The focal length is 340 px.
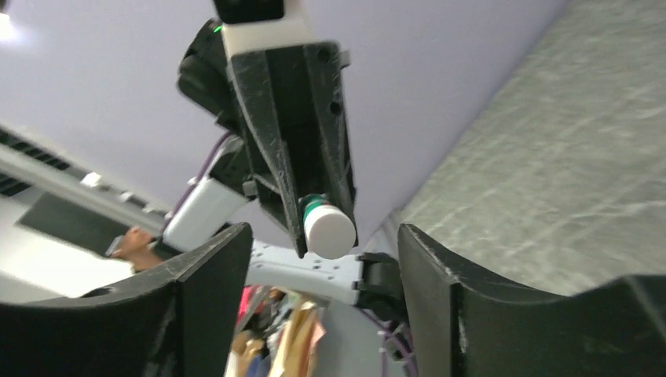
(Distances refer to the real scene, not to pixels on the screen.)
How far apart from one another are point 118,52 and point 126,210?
321 mm

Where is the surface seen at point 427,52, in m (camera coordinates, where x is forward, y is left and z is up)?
(0.696, -0.181, 0.276)

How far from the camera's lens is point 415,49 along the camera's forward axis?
69.1cm

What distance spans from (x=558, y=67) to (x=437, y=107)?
0.230m

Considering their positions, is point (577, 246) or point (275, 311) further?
point (275, 311)

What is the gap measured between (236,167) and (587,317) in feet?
1.087

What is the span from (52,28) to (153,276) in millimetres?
810

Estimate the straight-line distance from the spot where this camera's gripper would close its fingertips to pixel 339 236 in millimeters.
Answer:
19

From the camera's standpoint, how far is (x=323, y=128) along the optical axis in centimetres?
19.9

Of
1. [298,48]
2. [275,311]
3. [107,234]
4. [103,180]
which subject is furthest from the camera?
[275,311]

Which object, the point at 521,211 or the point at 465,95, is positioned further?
the point at 465,95

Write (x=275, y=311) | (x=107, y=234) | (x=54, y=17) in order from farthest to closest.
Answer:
1. (x=275, y=311)
2. (x=107, y=234)
3. (x=54, y=17)

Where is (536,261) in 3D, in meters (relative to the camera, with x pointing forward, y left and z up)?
(0.457, -0.267, -0.100)

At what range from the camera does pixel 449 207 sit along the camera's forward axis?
0.670 m

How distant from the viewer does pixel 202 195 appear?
0.391 m

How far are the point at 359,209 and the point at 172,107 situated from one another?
0.471 metres

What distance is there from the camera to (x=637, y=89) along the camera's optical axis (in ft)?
1.494

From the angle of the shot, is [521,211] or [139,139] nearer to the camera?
[521,211]

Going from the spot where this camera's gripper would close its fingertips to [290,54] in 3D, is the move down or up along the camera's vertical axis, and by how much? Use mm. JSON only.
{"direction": "up", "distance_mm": 97}

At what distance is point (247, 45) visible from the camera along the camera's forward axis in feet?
0.686

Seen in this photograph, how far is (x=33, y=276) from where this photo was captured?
2812 mm

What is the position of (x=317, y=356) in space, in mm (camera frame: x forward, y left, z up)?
(805, 51, -401)

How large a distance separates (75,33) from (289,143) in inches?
27.88

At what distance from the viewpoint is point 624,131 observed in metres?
0.441

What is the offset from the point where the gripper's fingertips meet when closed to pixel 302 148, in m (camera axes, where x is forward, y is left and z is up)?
(0.047, 0.015, 0.041)

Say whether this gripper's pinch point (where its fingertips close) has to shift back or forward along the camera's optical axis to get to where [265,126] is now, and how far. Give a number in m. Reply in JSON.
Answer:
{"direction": "forward", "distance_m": 0.045}

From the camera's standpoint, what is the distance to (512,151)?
598mm
